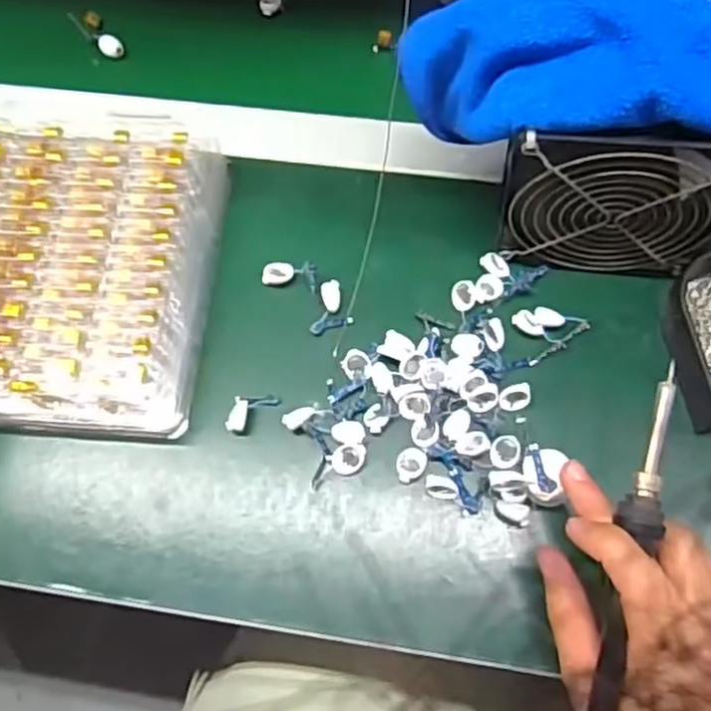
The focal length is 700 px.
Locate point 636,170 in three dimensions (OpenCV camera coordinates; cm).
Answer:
(14.3, -9.4, 35.1)

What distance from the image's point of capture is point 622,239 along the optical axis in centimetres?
40.0

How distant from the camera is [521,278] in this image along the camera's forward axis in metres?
0.432

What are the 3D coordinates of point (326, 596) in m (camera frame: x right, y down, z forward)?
(-0.016, 0.134, 0.390)

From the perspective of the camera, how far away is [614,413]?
1.314ft

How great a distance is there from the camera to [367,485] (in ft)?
1.314

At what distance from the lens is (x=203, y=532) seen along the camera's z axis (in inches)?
15.68

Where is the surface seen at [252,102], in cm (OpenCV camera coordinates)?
(-19.2, -47.5, 132.9)

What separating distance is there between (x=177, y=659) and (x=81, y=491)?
0.921 m

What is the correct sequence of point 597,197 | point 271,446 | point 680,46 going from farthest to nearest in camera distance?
point 271,446 > point 597,197 > point 680,46

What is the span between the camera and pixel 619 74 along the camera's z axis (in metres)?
0.309

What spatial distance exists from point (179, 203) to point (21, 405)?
14.9 centimetres

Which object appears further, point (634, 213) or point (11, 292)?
point (11, 292)

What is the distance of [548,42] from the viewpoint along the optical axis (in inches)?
12.71

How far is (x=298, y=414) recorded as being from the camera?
40.8 centimetres

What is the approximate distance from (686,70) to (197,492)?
0.331 metres

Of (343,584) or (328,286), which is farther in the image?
(328,286)

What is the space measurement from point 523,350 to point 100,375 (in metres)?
0.244

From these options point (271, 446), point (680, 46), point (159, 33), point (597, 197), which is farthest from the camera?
point (159, 33)

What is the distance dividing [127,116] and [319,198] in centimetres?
13.4

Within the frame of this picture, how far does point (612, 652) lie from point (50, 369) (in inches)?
12.72

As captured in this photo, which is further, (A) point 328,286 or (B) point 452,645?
(A) point 328,286

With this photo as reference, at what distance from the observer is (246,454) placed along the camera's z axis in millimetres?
415
